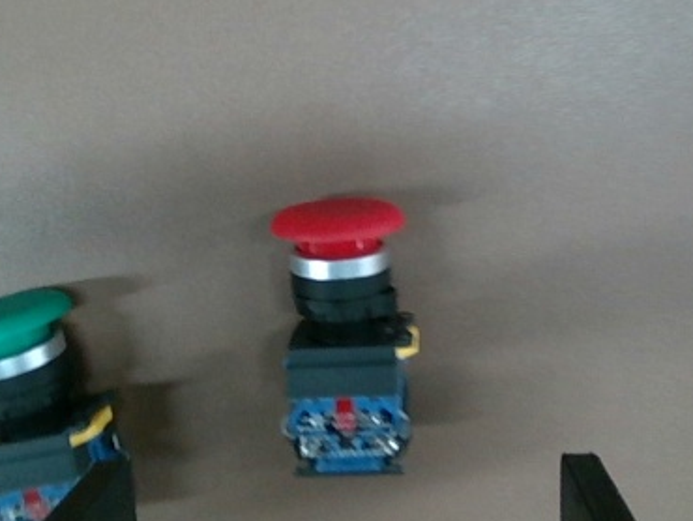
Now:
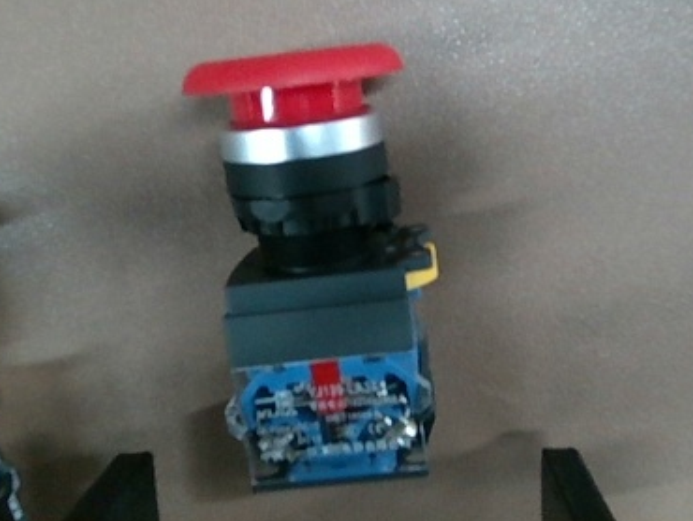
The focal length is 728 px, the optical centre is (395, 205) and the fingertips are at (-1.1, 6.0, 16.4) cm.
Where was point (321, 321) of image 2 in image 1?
[343, 374]
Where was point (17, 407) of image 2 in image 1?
[136, 410]
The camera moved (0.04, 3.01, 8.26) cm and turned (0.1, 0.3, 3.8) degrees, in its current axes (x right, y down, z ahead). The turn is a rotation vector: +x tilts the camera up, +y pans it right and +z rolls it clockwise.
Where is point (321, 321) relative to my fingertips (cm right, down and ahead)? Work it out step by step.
In image 1: (343, 374)
Lens distortion: small
With the camera's turn undone = (343, 374) rotated by (-0.1, -0.3, -3.8) degrees = (351, 379)
Disparity in y = 379 - 321 = 58 px
Pixels from centre = 379 - 205 = 174 px
Depth = (focal length * move down - pixels from centre * move ahead) / disparity = (728 * 3.01 - 174 * 8.26) / 58 = (2191.28 - 1437.24) / 58 = 754.04 / 58 = 13.0 cm
Right of the camera = (x - centre x) * depth / focal length = (321 - 395) * 13.0 / 728 = -1.3 cm
Down from the camera = (y - centre y) * depth / focal length = (321 - 205) * 13.0 / 728 = 2.1 cm
From the fingertips = (right, down, depth) - fingertips = (-1.3, 2.1, 13.0) - (-1.1, 6.0, 16.4) = (-0.2, -3.9, -3.4) cm
Is that point where the fingertips would close? no
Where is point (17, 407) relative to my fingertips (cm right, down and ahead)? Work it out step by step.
In image 1: (136, 410)
Lens distortion: small
With the camera's turn undone = (136, 410) rotated by (-0.1, -0.3, -3.8) degrees = (146, 429)
Disparity in x = 146 - 17 = 129 px
Pixels from centre = 146 - 395 = -249 px
Depth = (focal length * move right - pixels from centre * move ahead) / disparity = (728 * 0.04 - (-249) * 8.26) / 129 = (29.12 - (-2056.74)) / 129 = 2085.86 / 129 = 16.2 cm
Right of the camera = (x - centre x) * depth / focal length = (17 - 395) * 16.2 / 728 = -8.4 cm
Down from the camera = (y - centre y) * depth / focal length = (407 - 205) * 16.2 / 728 = 4.5 cm
From the fingertips = (right, down, depth) - fingertips = (-8.4, 4.5, 16.2) - (-1.1, 6.0, 16.4) = (-7.3, -1.5, -0.2) cm
Is that point where the fingertips would close? no
